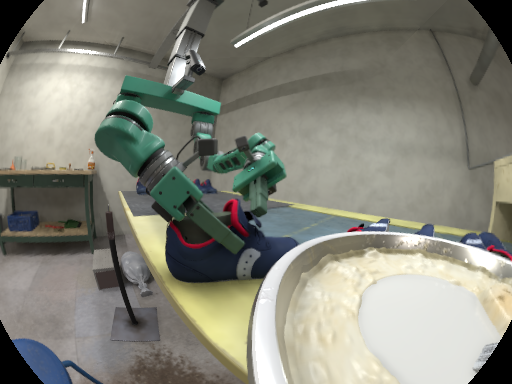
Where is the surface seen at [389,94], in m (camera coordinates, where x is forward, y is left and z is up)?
(1.112, -1.280, 0.934)

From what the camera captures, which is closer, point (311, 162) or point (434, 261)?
point (434, 261)

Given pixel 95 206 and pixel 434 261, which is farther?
pixel 95 206

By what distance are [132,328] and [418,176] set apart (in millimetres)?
2354

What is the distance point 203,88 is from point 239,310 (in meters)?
3.25

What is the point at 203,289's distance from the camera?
0.22 meters

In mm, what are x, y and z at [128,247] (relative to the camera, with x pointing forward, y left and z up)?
(1600, 1530, -666)

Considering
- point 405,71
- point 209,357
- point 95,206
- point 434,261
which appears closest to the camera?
point 434,261

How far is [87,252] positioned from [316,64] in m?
3.45

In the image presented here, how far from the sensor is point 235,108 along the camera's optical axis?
2.57 meters

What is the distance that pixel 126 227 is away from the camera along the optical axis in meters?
1.95

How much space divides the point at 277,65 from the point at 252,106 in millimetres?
734

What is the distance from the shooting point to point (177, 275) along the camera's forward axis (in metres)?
0.22

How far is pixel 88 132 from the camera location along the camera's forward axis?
138.6cm

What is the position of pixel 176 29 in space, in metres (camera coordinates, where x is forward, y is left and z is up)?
(1.055, 0.807, 1.649)

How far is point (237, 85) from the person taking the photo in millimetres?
2550

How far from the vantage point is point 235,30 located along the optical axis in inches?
58.64

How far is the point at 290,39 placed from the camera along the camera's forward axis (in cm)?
159.8

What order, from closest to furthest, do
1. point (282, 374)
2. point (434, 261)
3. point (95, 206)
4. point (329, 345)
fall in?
1. point (282, 374)
2. point (329, 345)
3. point (434, 261)
4. point (95, 206)

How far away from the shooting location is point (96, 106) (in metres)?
1.39

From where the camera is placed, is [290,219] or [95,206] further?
[95,206]

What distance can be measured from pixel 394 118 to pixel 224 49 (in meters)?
2.37

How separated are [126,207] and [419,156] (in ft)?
6.81
